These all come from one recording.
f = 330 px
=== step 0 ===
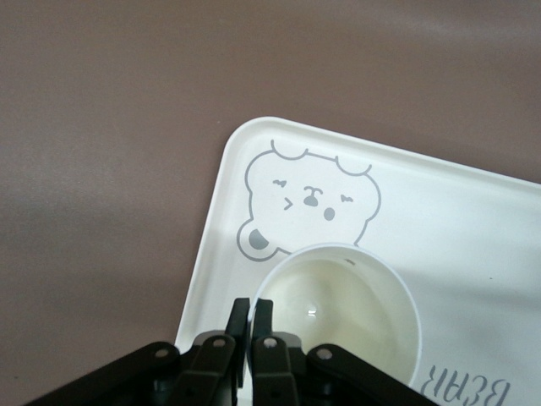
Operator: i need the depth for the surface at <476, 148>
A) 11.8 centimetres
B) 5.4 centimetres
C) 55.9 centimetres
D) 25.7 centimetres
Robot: D) 25.7 centimetres
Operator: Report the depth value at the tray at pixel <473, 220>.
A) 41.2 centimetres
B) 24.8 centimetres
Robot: B) 24.8 centimetres
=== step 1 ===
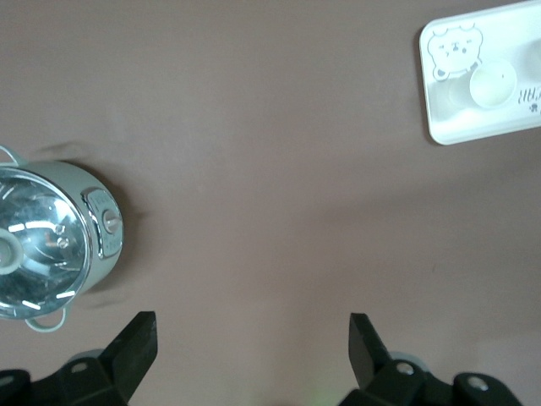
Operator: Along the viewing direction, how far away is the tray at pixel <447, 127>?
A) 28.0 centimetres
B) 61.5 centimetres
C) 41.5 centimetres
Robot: B) 61.5 centimetres
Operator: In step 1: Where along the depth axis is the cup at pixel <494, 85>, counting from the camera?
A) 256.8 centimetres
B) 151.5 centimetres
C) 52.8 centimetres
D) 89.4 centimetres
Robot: C) 52.8 centimetres
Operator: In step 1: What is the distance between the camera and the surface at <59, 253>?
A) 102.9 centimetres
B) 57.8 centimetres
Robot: B) 57.8 centimetres
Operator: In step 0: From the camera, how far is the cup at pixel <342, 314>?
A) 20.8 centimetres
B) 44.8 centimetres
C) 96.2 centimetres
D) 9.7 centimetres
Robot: A) 20.8 centimetres
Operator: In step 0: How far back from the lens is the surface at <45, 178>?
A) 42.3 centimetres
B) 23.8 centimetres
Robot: B) 23.8 centimetres
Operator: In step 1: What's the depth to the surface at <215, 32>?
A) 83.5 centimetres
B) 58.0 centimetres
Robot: B) 58.0 centimetres
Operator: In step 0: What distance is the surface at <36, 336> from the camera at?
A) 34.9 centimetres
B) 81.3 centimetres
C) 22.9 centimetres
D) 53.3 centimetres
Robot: C) 22.9 centimetres
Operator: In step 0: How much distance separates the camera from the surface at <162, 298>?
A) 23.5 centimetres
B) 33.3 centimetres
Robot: A) 23.5 centimetres
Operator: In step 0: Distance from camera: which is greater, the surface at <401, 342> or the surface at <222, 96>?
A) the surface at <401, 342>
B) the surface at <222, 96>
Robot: B) the surface at <222, 96>
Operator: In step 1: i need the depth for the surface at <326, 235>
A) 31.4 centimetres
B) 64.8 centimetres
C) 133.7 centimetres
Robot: B) 64.8 centimetres
